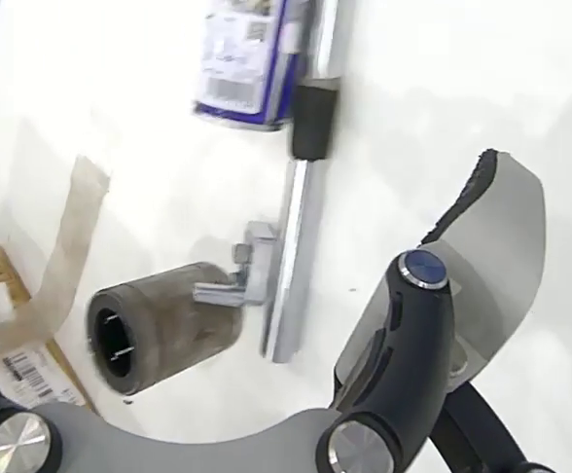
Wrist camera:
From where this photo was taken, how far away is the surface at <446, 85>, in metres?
0.18 m.
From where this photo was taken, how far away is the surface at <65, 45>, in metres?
0.34 m.
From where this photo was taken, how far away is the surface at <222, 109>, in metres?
0.20 m.
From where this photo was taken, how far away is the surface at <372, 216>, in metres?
0.21 m.
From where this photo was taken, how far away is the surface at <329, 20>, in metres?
0.19 m.
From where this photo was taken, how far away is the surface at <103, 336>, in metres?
0.24 m.
